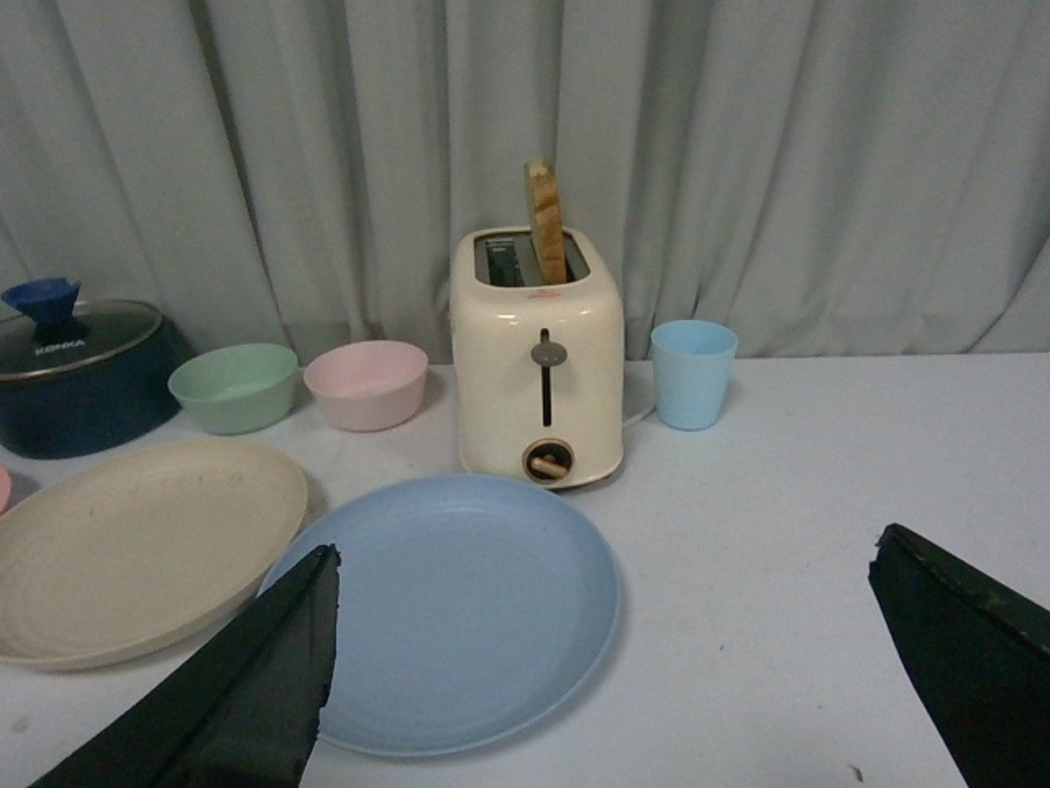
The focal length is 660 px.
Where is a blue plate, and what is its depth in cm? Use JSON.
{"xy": [479, 586], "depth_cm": 43.3}
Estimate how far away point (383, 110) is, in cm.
54.9
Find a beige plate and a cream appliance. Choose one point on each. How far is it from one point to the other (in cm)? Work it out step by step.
Beige plate: at (136, 550), depth ≈ 47.1 cm
Cream appliance: at (537, 345), depth ≈ 44.0 cm
Gap across the image ≈ 32.5 cm
Depth gap = 47.1 − 44.0 = 3.1 cm
Straight-line distance = √(gap across the image² + depth gap²) = √(32.5² + 3.1²) = 32.6 cm
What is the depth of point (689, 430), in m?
0.597
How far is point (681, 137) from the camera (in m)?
0.575
